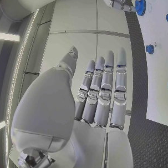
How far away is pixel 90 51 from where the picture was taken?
878 millimetres

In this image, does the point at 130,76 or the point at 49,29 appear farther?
the point at 49,29

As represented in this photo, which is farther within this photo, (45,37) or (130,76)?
(45,37)

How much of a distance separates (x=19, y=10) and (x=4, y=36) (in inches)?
24.66

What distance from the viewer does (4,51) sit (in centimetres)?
83.5

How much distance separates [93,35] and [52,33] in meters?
0.622

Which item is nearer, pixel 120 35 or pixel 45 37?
pixel 120 35

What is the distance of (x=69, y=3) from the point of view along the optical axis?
972mm

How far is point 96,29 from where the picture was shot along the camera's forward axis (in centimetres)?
88.3

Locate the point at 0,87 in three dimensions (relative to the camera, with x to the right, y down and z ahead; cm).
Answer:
(-155.8, 10.0, 83.2)

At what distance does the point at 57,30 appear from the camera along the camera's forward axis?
38.13 inches

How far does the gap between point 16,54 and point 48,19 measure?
0.853m

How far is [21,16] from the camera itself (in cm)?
92.8

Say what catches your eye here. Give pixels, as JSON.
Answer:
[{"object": "gear", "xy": [140, 5]}]

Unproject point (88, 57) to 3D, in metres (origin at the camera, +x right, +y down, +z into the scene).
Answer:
(0.057, -0.249, 0.875)

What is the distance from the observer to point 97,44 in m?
0.871

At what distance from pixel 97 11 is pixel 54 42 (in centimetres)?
73.7

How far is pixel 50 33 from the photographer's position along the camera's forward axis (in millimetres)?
984
